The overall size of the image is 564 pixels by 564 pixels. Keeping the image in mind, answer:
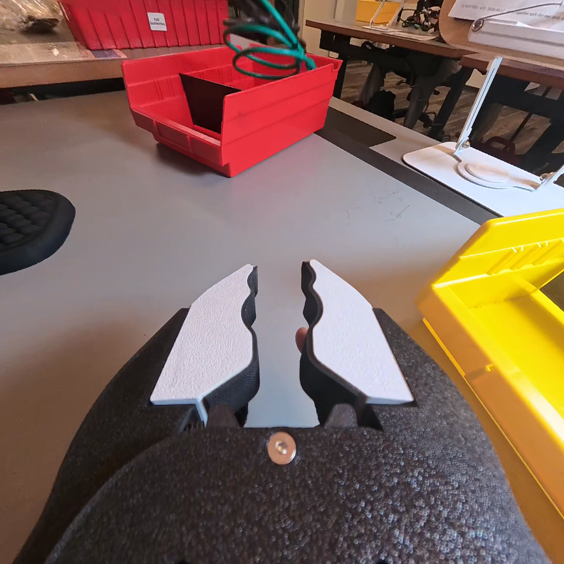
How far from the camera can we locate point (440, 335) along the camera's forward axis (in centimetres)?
17.8

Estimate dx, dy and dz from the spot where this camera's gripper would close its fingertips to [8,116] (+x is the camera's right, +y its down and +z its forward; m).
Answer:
(-0.525, -0.311, 0.312)

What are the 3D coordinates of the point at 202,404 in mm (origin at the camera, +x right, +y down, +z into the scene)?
(-21, 32, 62)

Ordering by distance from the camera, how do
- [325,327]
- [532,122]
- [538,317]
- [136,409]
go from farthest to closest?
1. [532,122]
2. [538,317]
3. [325,327]
4. [136,409]

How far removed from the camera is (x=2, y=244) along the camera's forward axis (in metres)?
0.23

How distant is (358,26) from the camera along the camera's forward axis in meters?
1.59

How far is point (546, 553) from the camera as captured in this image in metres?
0.13

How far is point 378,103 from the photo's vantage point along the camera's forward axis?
6.075 ft

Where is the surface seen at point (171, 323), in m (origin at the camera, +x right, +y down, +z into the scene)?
(-0.040, 0.015, 0.086)

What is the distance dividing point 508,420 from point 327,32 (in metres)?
2.45

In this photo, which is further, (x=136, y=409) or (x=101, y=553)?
(x=136, y=409)

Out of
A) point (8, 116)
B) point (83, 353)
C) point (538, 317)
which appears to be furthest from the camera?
point (8, 116)

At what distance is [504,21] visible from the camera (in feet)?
0.88

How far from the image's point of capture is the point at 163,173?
1.169ft

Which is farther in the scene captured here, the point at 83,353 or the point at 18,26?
the point at 18,26

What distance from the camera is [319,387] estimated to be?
0.07 meters

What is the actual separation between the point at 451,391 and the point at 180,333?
3.31 inches

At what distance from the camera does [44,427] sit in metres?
0.15

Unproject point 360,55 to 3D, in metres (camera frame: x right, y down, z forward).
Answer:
(0.544, -1.562, 1.633)

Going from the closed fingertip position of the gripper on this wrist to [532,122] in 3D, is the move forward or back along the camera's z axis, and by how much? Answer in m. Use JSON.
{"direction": "forward", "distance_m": 2.268}

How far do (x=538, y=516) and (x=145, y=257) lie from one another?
13.98 inches

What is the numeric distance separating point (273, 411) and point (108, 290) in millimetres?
187

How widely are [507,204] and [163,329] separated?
458 millimetres

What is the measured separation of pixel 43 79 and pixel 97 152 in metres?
0.31

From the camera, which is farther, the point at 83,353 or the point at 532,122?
the point at 532,122

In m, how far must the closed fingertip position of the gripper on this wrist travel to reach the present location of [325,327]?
0.07

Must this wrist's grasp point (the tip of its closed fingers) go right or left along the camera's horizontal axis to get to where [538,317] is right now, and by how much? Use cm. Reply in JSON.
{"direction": "right", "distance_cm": 24.0}
